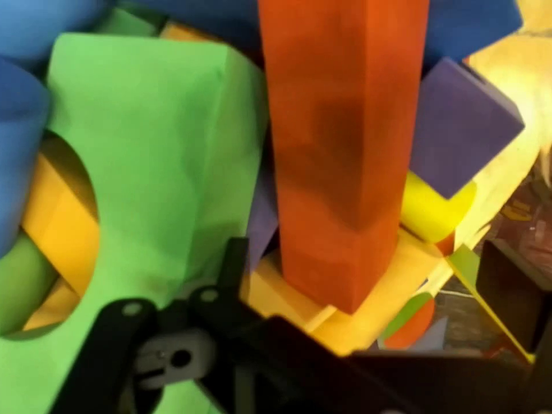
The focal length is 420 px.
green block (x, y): (149, 144)
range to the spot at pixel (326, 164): 14 centimeters
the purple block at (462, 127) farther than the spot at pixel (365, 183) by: 3 centimeters
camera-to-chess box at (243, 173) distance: No chess box in this image
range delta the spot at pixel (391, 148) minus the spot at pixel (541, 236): -43 centimeters
